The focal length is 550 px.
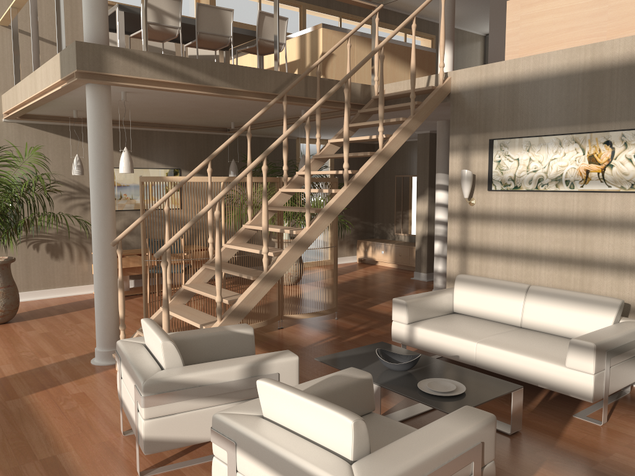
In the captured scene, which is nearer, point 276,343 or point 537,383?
point 537,383

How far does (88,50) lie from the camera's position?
441cm

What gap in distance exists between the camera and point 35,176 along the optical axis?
19.0 feet

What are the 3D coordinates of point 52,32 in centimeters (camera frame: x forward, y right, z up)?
(737, -355, 275)

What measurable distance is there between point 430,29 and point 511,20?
720 cm

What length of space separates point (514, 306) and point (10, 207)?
5377 mm

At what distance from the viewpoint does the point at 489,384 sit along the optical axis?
11.5 ft

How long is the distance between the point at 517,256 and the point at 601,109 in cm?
144

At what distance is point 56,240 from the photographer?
760 cm

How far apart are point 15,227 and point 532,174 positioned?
5.69 metres

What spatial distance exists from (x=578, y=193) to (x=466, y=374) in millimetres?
1962

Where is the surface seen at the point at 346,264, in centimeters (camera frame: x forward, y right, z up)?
(1075, 58, -51)

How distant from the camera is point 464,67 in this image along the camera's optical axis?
12.7m

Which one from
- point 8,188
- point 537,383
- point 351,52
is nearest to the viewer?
point 537,383

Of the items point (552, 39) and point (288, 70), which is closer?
point (552, 39)

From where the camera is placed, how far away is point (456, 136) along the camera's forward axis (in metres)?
5.53

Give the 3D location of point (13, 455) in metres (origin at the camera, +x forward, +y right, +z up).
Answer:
(3.20, -1.77, -1.27)

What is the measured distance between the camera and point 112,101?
6.11 meters

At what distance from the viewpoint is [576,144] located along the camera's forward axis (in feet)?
15.0

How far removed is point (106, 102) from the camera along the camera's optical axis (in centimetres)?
465

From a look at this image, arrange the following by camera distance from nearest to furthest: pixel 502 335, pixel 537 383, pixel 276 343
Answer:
pixel 537 383 → pixel 502 335 → pixel 276 343

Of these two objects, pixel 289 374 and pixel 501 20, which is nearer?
pixel 289 374

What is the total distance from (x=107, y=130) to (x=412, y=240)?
694 cm
